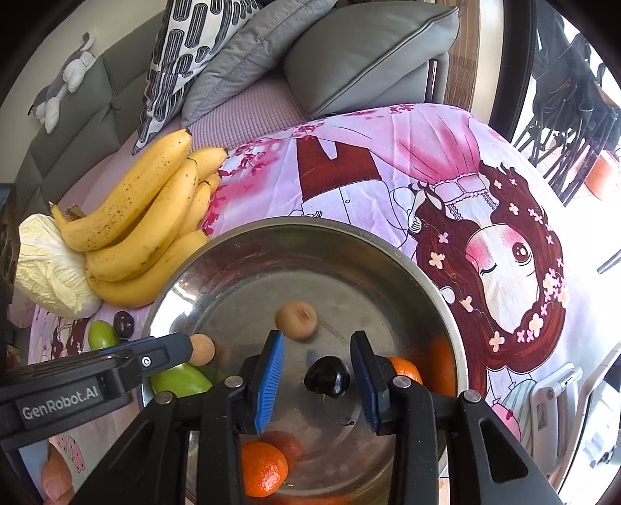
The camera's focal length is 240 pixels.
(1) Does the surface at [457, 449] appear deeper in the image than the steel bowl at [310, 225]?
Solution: no
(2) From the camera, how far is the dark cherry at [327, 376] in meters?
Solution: about 0.133 metres
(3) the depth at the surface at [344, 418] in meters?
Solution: about 0.138 metres
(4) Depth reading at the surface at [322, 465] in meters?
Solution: about 0.125 metres
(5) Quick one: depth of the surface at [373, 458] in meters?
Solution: about 0.121 metres
